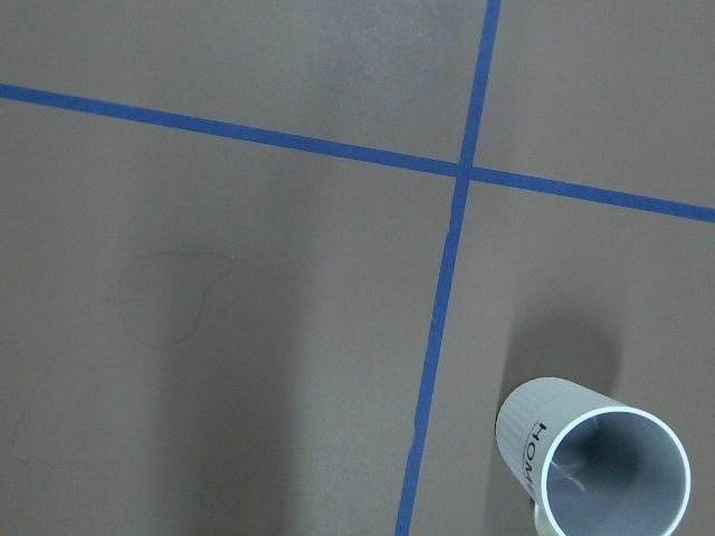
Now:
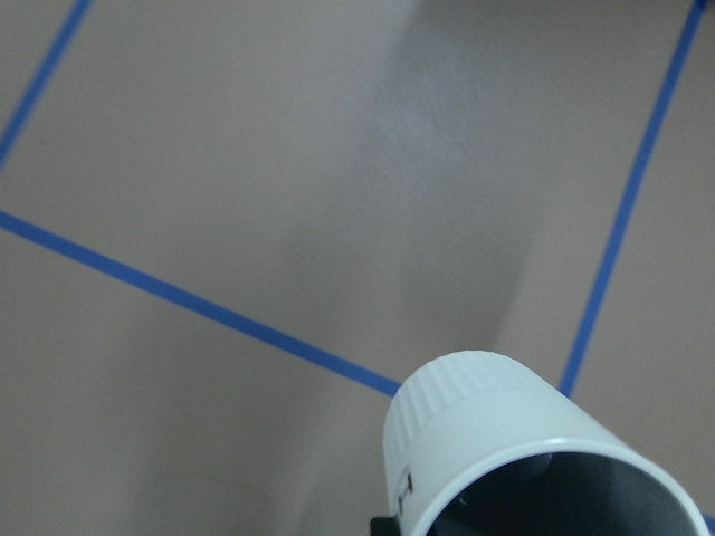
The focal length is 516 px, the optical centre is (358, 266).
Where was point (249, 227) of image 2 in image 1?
[164, 39]
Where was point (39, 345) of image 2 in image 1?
[13, 182]
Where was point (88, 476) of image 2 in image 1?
[84, 280]
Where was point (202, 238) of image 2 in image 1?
[125, 59]
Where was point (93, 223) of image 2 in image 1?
[28, 68]
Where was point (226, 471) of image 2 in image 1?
[197, 254]
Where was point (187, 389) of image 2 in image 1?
[146, 192]
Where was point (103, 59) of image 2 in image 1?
out of view
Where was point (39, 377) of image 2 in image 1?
[21, 209]
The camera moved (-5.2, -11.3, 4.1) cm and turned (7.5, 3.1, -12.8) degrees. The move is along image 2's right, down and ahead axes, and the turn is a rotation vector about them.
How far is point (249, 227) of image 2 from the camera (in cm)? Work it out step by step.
In image 1: (164, 39)
Lens distortion: small
With the camera's turn undone = (164, 39) rotated by (-7.5, -3.1, 12.8) degrees = (189, 73)
Shift in y = 73 − 227 = -154 px
Pixels from centre = 73 − 266 = -193 px
Depth = (focal length × move down − pixels from centre × move ahead) ÷ shift = (516 × (-11.3) − (-193) × 4.1) ÷ (-154) = (-5830.8 − (-791.3)) ÷ (-154) = -5039.5 ÷ (-154) = 32.7 cm
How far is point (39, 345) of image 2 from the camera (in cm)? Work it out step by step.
In image 1: (13, 182)
Lens distortion: small
With the camera's turn undone = (13, 182) rotated by (-7.5, -3.1, 12.8) degrees = (0, 170)
Shift in y = 170 − 345 = -175 px
Pixels from centre = 170 − 266 = -96 px
Depth = (focal length × move down − pixels from centre × move ahead) ÷ shift = (516 × (-11.3) − (-96) × 4.1) ÷ (-175) = (-5830.8 − (-393.6)) ÷ (-175) = -5437.2 ÷ (-175) = 31.1 cm
